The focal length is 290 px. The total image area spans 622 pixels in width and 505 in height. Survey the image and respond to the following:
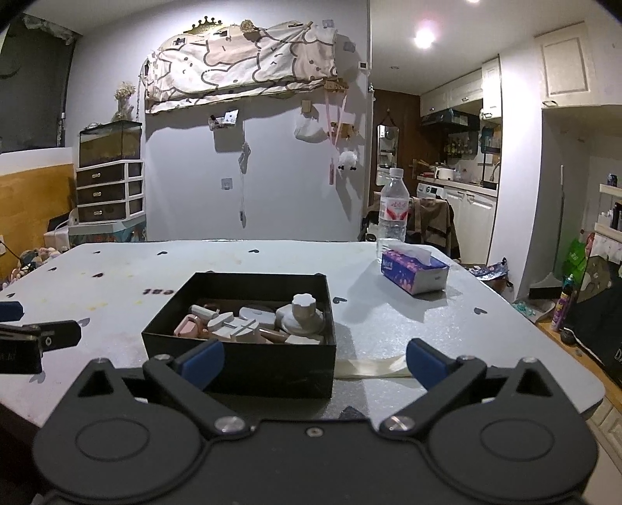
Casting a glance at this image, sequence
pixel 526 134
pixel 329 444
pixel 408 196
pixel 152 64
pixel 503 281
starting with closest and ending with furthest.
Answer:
pixel 329 444 < pixel 408 196 < pixel 152 64 < pixel 526 134 < pixel 503 281

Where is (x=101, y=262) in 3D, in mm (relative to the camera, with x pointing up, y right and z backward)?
(19, -574, -618)

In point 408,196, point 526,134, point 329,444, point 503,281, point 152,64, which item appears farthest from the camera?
point 503,281

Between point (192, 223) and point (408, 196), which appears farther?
point (192, 223)

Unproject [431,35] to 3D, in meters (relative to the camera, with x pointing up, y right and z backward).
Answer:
(1.620, 0.792, -1.400)

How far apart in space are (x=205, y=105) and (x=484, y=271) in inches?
75.70

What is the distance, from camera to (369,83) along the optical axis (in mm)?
1178

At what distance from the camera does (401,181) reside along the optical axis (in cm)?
61.8

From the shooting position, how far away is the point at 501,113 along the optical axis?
151.6 centimetres

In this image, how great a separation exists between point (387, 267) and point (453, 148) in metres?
3.156

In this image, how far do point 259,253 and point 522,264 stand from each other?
1602 millimetres

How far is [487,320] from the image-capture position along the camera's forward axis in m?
0.423

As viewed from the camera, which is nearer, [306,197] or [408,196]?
[408,196]

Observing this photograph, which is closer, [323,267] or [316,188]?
[323,267]

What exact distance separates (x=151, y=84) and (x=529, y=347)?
5.553 feet

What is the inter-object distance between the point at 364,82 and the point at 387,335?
1241 millimetres

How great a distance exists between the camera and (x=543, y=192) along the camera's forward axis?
127.8cm

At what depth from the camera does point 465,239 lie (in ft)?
7.114

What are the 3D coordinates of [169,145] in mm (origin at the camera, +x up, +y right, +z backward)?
(616, -734, -1216)

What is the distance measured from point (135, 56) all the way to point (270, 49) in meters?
0.765

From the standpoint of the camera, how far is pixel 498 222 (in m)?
1.714

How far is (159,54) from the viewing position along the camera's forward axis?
1.008 meters

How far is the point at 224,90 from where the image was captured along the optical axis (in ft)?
3.625
